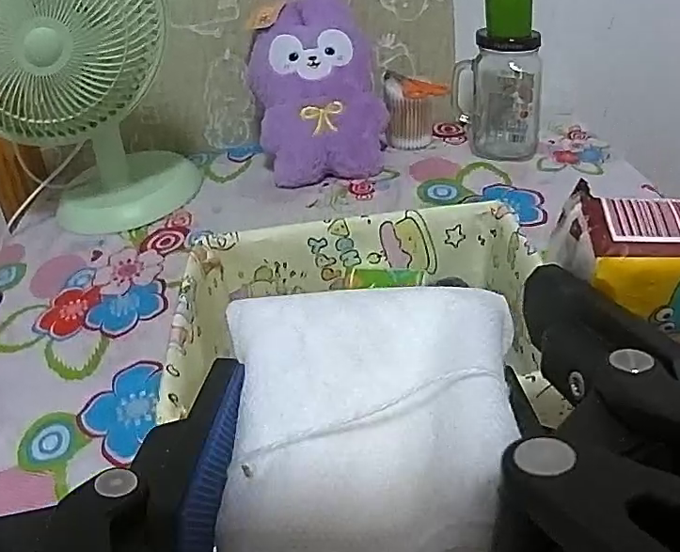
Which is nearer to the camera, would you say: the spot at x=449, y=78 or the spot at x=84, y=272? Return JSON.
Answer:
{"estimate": "spot at x=84, y=272"}
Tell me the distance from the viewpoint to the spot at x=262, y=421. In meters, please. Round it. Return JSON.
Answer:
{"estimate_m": 0.11}
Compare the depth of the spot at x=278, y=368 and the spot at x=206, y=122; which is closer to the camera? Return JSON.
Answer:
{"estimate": "spot at x=278, y=368"}
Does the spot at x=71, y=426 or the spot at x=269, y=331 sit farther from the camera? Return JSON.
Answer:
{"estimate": "spot at x=71, y=426"}
